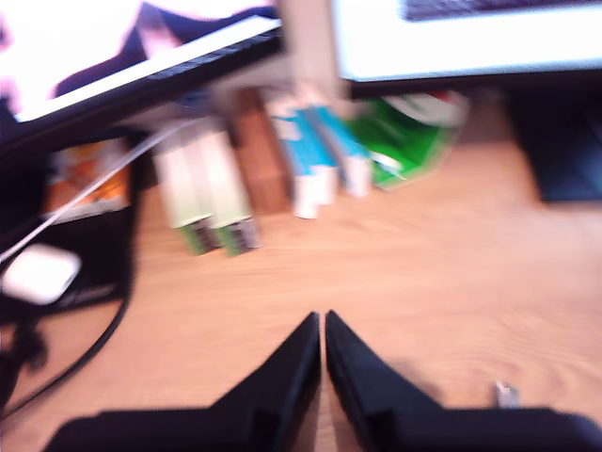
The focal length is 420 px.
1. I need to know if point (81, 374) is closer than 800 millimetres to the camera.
yes
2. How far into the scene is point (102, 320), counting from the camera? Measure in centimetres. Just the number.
39.0
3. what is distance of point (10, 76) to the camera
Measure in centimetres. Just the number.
30.7
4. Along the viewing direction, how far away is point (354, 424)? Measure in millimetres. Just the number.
84
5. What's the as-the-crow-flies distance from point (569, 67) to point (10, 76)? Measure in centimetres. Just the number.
42.2
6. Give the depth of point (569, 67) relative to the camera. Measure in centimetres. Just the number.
33.6
